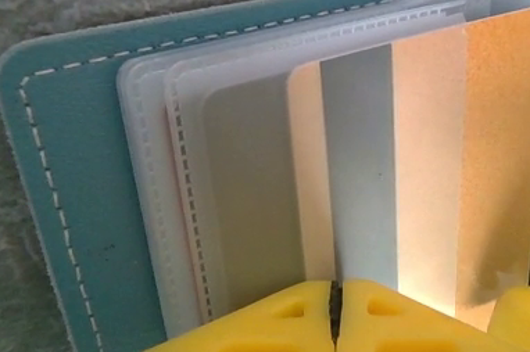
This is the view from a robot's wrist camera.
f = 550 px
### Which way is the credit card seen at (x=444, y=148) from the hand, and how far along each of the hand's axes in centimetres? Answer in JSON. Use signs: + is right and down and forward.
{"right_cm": 2, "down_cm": -2, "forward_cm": 2}

